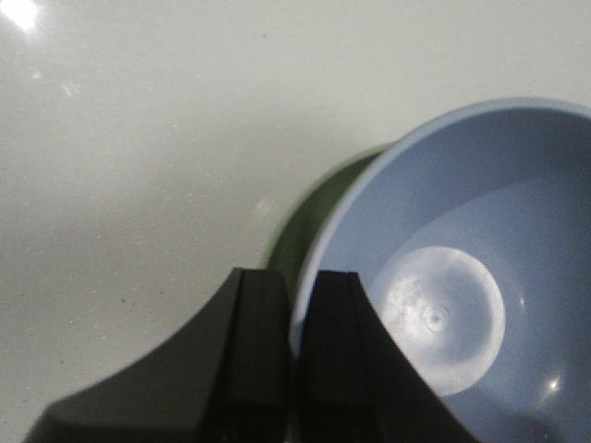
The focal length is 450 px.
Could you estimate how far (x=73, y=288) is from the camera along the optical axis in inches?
7.89

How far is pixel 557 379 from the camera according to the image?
0.16 metres

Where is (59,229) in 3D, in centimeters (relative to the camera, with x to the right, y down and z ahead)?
(-10.4, 1.2, 20.0)

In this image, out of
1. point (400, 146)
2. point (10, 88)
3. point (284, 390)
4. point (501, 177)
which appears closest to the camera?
point (284, 390)

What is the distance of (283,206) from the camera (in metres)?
0.21

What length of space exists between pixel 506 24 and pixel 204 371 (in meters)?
0.24

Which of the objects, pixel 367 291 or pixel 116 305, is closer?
pixel 367 291

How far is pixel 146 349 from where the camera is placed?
0.673 feet

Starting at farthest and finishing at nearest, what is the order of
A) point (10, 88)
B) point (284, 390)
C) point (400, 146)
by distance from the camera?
point (10, 88) → point (400, 146) → point (284, 390)

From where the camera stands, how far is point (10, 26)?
0.655ft

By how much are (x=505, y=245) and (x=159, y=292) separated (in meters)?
0.15

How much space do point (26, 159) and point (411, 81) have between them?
184mm

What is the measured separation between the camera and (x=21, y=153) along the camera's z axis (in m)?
0.20

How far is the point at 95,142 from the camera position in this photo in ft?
0.67

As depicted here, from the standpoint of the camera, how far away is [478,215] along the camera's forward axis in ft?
0.54

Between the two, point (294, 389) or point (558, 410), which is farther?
point (558, 410)

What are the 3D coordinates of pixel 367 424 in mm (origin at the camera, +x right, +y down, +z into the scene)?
(11, 35, 71)

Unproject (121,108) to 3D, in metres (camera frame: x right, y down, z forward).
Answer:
(-0.079, -0.042, 0.207)

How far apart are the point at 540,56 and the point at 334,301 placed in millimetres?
216

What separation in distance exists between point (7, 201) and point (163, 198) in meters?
0.07

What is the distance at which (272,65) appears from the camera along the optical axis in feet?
0.72

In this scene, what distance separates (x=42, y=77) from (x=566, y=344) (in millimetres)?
238

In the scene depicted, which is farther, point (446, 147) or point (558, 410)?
point (558, 410)
